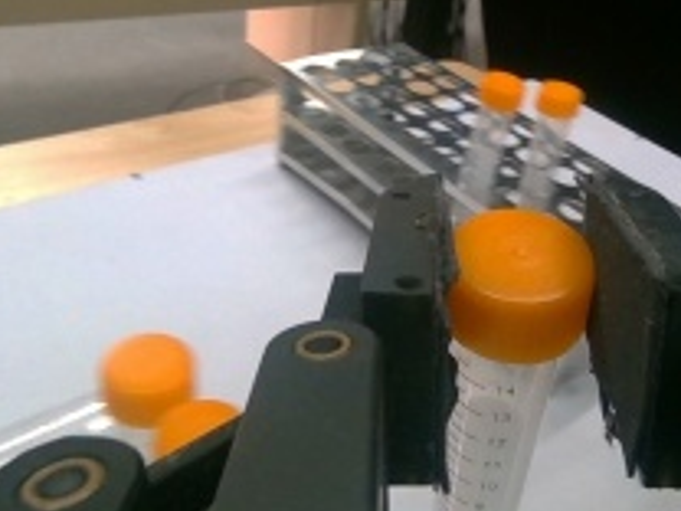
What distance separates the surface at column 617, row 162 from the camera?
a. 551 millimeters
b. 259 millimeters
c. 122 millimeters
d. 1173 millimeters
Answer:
a
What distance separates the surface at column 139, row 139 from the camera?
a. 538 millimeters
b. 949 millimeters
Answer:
a
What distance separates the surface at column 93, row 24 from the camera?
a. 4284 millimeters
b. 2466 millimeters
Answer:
b
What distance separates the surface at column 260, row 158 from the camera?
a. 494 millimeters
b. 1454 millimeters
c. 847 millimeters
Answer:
a
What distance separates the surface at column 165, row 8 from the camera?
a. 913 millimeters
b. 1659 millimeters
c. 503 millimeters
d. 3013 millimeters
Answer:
b
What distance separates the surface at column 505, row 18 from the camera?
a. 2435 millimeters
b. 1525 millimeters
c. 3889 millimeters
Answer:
b
